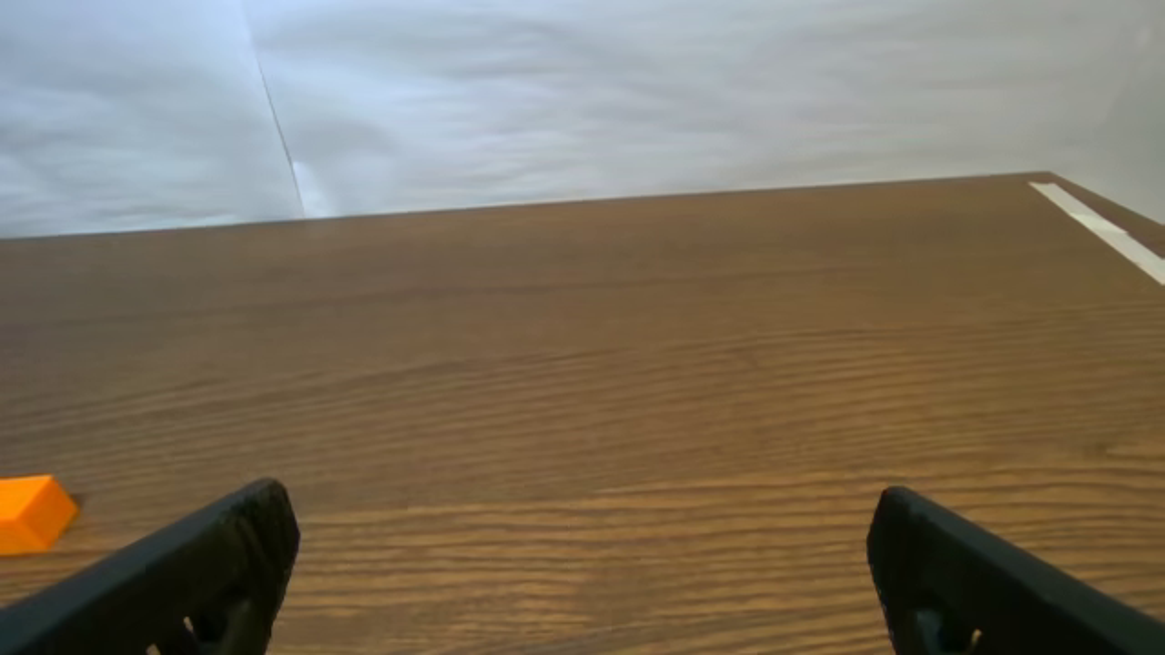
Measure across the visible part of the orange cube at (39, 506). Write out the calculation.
True span ~ 3.7 cm
Endpoints: (39, 475), (39, 552)
Span in the image = 552 - 475 = 77 px
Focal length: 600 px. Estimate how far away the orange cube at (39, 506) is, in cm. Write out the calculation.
Distance = focal length * true span / span in the image = 600 * 3.7 / 77 = 28.8 cm
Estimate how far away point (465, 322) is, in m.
0.45
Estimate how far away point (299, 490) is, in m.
0.32
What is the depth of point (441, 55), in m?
0.53
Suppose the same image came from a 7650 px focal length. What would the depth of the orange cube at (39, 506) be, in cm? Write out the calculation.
Distance = focal length * true span / span in the image = 7650 * 3.7 / 77 = 367.6 cm
